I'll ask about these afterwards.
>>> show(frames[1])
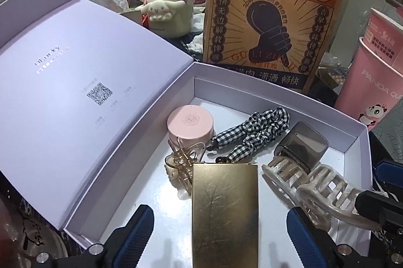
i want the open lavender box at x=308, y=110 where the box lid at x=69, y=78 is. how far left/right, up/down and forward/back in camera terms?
left: 24.6 cm, then up: 2.1 cm, then back: 7.1 cm
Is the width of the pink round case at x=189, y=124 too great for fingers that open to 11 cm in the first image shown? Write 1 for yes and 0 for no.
0
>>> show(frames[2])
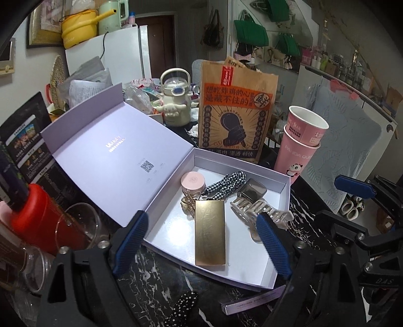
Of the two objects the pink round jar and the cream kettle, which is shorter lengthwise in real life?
the pink round jar
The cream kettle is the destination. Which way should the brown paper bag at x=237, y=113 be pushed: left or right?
left
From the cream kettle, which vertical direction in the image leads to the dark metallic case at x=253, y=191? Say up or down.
down
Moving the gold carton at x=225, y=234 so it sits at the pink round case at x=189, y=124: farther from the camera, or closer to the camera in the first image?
farther
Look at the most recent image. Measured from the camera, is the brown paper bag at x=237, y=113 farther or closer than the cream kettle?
closer
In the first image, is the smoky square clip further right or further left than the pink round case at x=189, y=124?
right
